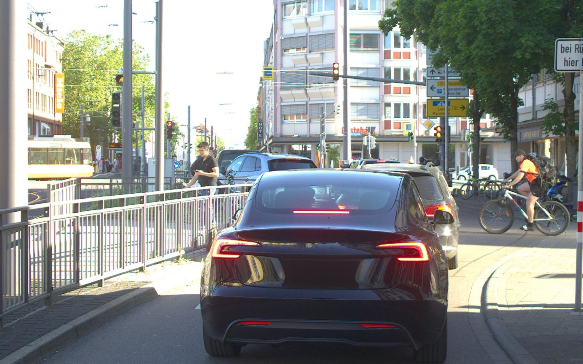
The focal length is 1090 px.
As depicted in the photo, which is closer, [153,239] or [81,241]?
[81,241]

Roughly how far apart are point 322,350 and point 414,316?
2.63ft

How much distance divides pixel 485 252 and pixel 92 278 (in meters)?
8.17

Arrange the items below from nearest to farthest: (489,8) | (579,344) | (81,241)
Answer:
1. (579,344)
2. (81,241)
3. (489,8)

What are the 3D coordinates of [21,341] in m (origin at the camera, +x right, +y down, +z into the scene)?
(-2.06, 1.21, 8.28)

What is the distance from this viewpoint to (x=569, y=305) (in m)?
11.4

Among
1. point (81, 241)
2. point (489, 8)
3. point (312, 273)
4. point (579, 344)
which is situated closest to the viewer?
point (312, 273)

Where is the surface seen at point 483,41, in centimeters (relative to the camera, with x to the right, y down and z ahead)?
(540, -394, 3058)

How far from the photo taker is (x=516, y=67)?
34964mm

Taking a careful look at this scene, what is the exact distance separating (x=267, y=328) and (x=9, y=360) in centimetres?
176

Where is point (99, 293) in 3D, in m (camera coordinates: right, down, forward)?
(-1.95, 1.13, 11.04)

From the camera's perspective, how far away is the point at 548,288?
42.0ft

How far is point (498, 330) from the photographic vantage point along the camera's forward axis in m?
9.89

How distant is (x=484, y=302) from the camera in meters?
11.6

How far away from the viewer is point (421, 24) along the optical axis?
43.2 m

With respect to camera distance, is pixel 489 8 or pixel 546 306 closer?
pixel 546 306

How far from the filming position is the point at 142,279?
12.3m

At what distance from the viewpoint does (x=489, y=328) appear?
33.0ft

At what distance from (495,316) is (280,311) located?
3.86m

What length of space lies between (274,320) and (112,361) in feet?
4.75

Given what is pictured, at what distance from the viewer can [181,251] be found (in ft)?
46.1

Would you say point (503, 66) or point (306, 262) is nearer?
point (306, 262)

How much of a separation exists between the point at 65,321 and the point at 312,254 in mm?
2732
